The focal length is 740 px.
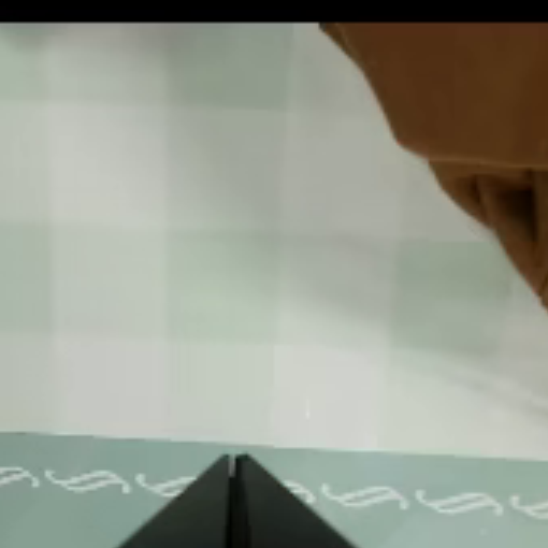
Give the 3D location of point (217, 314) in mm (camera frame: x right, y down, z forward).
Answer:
(-21, 15, 270)

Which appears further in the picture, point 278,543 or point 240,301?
point 240,301

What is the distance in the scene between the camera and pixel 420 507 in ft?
0.942

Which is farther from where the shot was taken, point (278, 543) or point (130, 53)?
point (130, 53)

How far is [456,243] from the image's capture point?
0.265 metres

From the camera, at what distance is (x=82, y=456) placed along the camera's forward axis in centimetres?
28.3

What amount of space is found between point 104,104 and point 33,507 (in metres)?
0.161

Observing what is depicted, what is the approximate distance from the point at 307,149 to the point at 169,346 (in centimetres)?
8.7

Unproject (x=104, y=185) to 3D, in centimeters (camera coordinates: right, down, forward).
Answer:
(-5.9, -3.1, 25.9)

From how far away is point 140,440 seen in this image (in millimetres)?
281

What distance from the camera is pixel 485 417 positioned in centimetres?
27.9

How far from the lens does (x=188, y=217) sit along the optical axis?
0.860ft

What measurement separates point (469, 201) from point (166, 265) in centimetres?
10.6

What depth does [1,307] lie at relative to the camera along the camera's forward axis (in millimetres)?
270

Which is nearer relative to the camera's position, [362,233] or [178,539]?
[178,539]

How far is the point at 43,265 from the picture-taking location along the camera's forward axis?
26.6 cm

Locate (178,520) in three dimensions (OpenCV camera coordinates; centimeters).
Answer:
(-1.9, 4.9, 14.4)

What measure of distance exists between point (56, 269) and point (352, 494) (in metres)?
0.143

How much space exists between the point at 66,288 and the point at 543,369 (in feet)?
0.581

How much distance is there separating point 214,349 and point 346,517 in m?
0.086

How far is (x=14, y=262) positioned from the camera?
266mm
